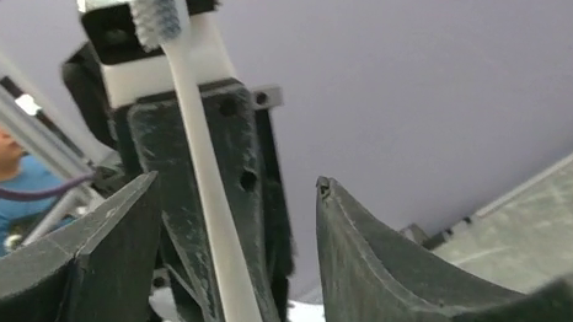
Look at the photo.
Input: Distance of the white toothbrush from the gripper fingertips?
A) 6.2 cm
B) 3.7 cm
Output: A
